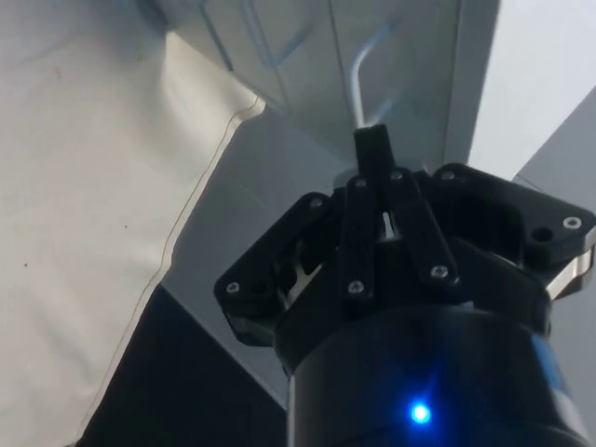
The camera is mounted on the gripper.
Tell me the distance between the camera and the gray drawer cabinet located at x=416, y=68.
28 cm.
